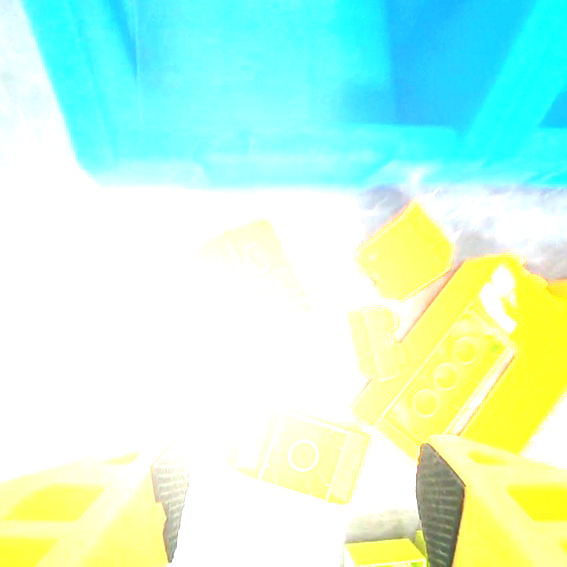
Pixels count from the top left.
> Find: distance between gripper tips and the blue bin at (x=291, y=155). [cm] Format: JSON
{"estimate_cm": 11.2}
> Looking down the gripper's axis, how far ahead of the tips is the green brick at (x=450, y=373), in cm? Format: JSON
{"estimate_cm": 11.6}
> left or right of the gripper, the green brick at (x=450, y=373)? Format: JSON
{"estimate": "right"}
